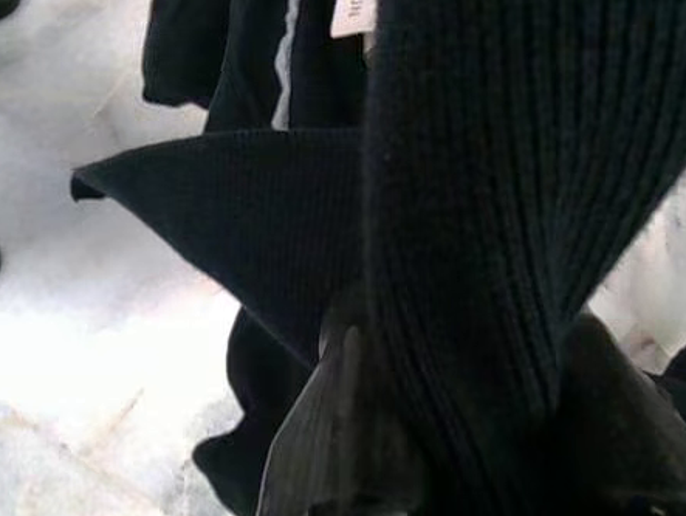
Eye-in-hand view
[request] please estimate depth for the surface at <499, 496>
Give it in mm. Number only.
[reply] 61
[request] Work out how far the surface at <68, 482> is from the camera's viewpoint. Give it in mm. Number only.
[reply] 710
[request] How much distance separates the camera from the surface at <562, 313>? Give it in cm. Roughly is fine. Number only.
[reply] 6
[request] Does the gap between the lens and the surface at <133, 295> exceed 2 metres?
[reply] No.
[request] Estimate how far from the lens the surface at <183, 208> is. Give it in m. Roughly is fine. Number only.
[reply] 0.12
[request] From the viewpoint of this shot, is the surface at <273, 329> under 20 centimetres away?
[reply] Yes.
